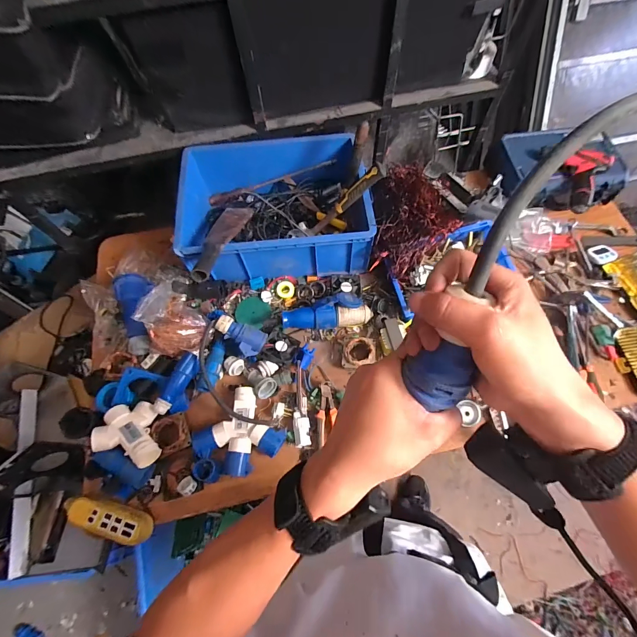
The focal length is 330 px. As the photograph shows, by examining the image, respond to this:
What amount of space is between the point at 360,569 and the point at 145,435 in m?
0.530

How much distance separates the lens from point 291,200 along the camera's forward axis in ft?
3.191

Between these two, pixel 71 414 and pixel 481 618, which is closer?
pixel 481 618

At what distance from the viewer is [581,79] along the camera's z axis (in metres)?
1.538

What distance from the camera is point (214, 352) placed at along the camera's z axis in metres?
0.834

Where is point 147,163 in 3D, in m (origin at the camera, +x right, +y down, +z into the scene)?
(-0.839, -0.764, 1.660)

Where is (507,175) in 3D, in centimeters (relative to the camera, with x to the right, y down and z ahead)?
(60.3, -45.7, 103.3)

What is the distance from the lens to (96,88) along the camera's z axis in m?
0.818

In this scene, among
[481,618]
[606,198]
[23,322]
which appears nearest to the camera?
[481,618]

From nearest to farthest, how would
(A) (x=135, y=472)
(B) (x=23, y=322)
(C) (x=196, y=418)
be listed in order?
(A) (x=135, y=472)
(C) (x=196, y=418)
(B) (x=23, y=322)

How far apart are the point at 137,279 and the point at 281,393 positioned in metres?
0.491

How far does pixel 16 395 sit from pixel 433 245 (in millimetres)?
1319

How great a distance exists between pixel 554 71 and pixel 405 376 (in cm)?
192.7

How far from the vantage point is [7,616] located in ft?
3.989

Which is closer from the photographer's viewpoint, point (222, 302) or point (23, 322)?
point (222, 302)

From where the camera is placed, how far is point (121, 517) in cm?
70.1

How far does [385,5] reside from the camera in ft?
2.496

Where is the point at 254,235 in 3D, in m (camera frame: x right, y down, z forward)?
(-0.182, -0.237, 0.957)

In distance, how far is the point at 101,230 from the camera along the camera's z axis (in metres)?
1.456

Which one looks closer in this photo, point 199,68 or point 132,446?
point 132,446

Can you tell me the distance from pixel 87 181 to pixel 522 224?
1.824 m

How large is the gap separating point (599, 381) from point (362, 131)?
0.854 metres

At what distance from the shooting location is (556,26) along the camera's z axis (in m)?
1.377
